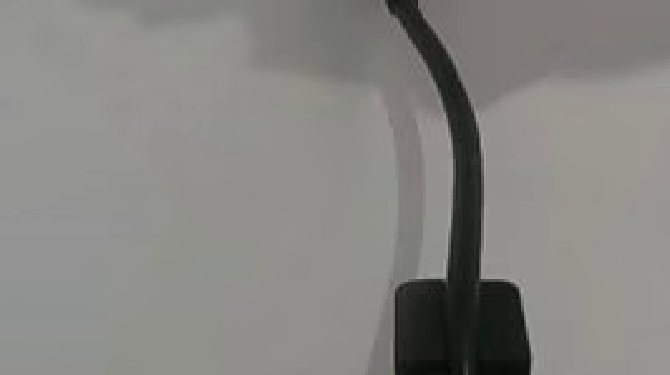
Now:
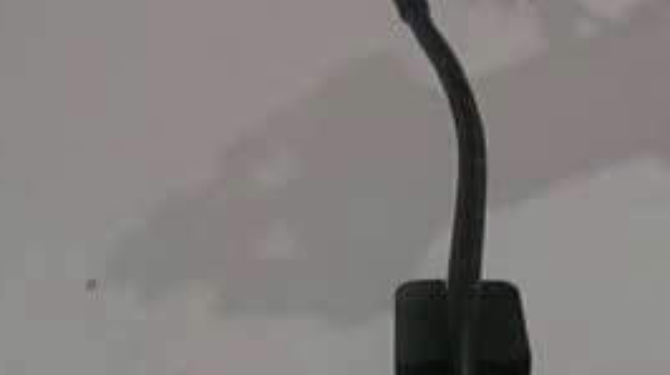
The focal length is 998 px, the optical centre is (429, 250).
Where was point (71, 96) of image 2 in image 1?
out of view
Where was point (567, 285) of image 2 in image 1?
[190, 220]
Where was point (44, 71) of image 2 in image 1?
out of view
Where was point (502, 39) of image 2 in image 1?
out of view
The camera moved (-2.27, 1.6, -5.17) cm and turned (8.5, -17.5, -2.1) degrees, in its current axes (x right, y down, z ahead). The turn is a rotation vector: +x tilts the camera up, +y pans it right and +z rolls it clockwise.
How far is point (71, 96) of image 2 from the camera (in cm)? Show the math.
In image 1: out of view, so can't triangulate
Estimated depth ≈ 42.1 cm
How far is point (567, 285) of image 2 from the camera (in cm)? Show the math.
In image 1: (190, 220)
Lens distortion: small
Without the rotation = (190, 220) rotated by (-8.5, 17.5, 2.1) degrees = (498, 366)
Shift in y = 366 - 285 = 81 px
Pixels from centre = 366 - 250 = 116 px
Depth = (focal length * move down - pixels from centre * move ahead) / shift = (998 * 1.6 - 116 * (-5.17)) / 81 = (1596.8 - (-599.72)) / 81 = 2196.52 / 81 = 27.1 cm
